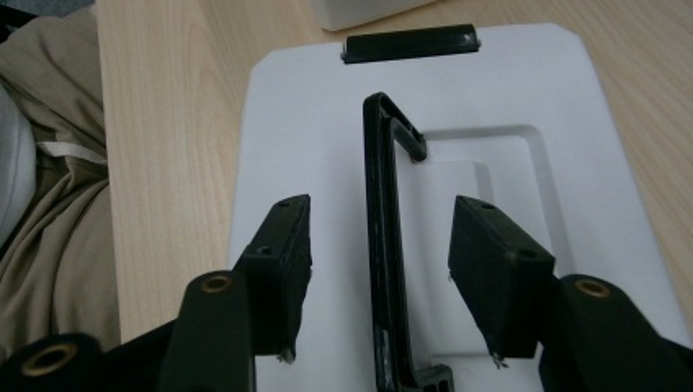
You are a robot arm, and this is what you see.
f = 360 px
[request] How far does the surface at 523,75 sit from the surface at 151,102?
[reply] about 21.8 cm
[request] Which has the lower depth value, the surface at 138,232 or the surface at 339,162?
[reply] the surface at 339,162
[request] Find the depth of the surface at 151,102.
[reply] about 22.6 cm
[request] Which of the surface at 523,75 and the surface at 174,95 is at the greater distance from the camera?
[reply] the surface at 174,95
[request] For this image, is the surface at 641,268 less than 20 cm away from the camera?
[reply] yes
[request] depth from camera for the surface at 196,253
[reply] about 18.6 cm
